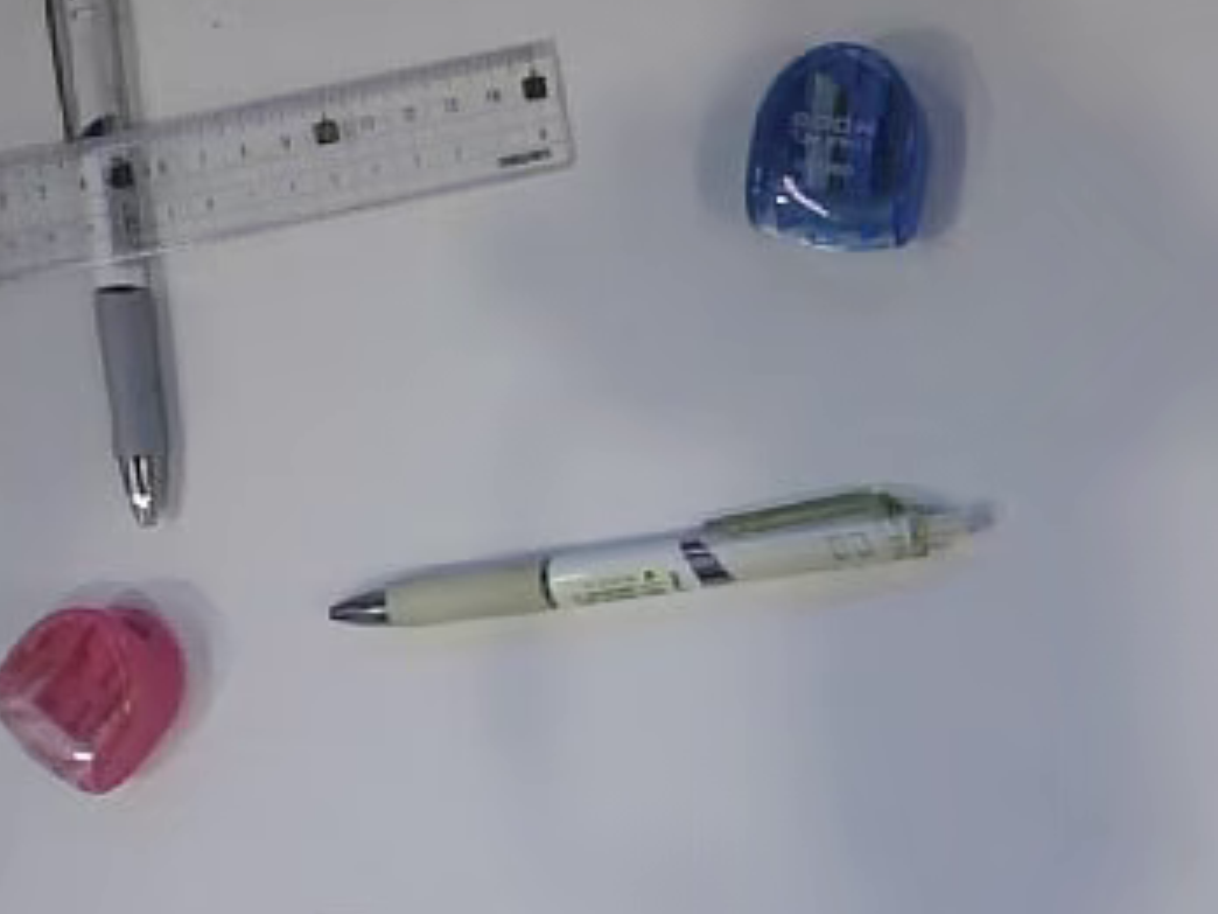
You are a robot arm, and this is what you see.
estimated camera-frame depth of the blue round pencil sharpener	35 cm
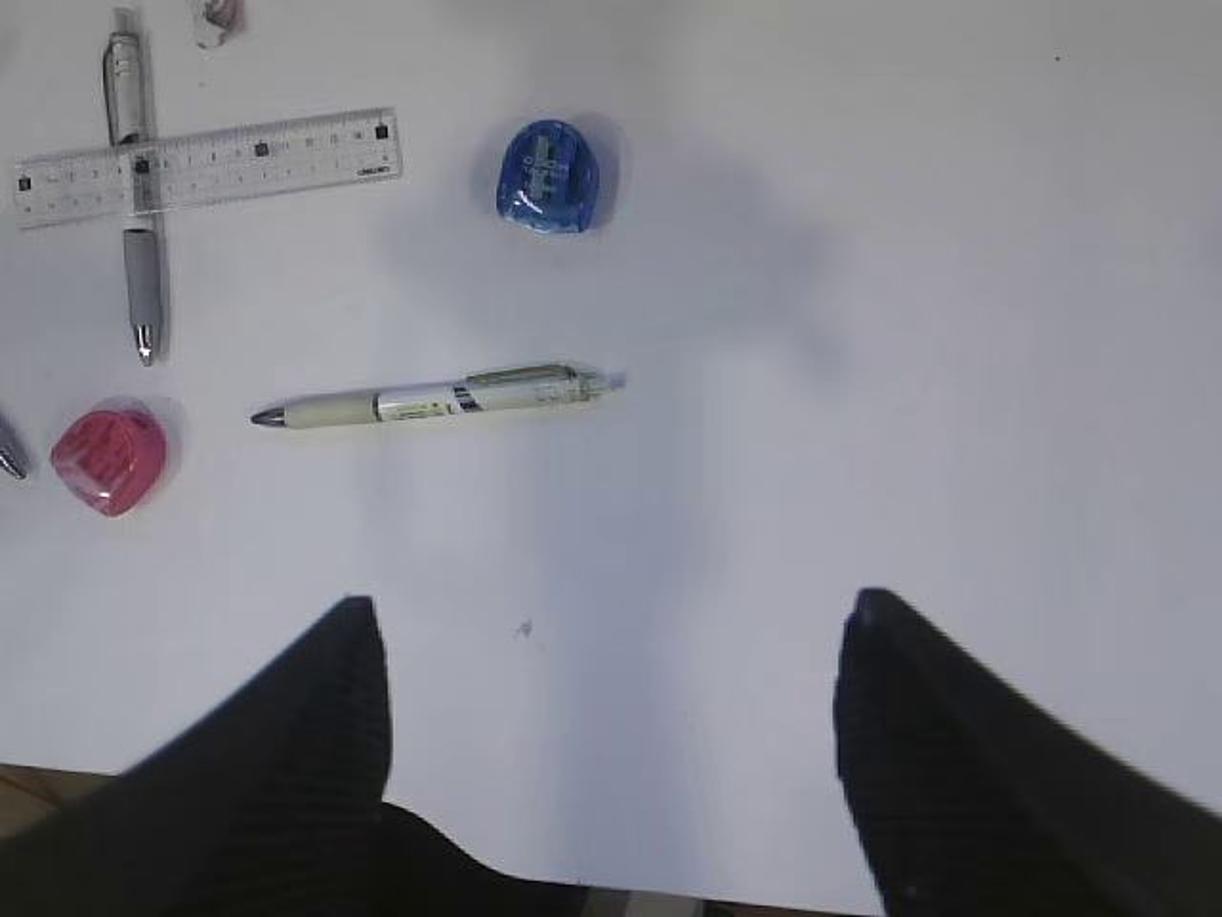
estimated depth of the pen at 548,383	36 cm
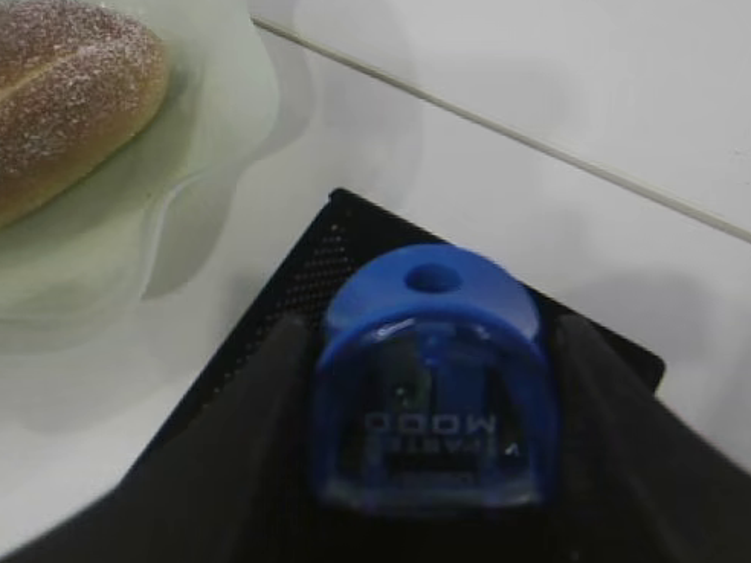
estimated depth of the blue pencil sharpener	9 cm
